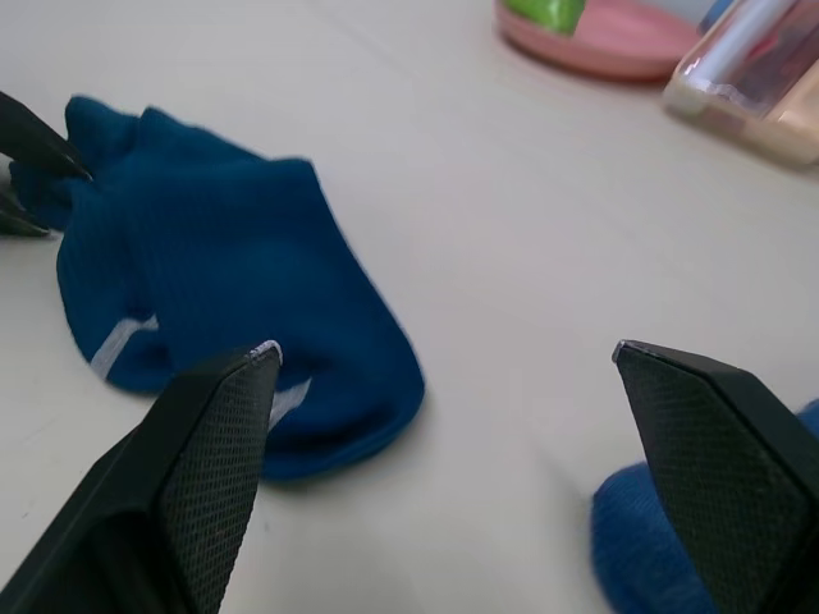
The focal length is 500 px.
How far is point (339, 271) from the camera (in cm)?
19.3
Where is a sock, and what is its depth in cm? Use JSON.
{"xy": [202, 250], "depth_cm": 18.2}
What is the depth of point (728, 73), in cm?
36.4
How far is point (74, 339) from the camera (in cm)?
17.4
